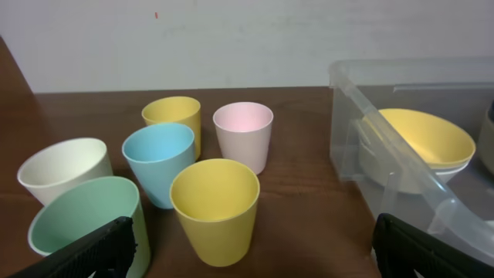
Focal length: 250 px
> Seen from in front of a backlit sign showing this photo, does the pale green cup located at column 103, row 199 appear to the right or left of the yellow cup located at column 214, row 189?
left
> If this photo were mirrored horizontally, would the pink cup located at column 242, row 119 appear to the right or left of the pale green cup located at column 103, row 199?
left
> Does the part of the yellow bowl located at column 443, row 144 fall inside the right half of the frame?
yes
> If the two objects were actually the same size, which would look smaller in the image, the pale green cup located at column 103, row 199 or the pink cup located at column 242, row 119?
the pink cup
